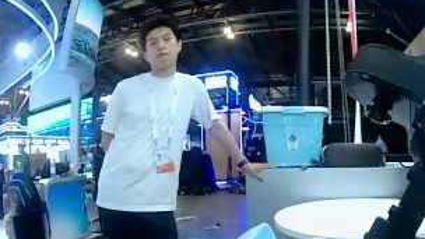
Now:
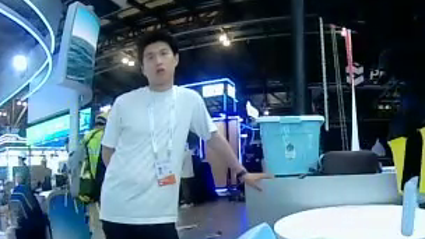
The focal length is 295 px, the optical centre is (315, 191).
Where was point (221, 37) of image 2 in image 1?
[225, 29]
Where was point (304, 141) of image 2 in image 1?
[306, 133]
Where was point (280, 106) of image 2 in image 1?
[283, 101]
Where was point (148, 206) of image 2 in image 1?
[146, 193]
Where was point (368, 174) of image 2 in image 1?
[371, 167]
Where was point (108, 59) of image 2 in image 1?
[111, 49]
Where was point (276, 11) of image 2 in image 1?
[281, 5]
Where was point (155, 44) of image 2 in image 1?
[158, 29]
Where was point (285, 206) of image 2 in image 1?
[287, 197]
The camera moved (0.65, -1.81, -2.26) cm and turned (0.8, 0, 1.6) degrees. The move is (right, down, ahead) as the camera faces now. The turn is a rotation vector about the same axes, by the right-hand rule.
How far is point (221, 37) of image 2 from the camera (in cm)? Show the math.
Same point in image 1: (225, 29)
Lens distortion: too large to triangulate
Depth ≈ 534.8 cm
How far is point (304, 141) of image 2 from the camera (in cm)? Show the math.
Same point in image 1: (306, 133)
Lens distortion: small
With the camera's turn undone = (306, 133) rotated by (-0.8, 0, -1.6) degrees = (304, 138)
Shift in y = 138 - 141 = -3 px, too small to triangulate
Depth ≈ 150.4 cm
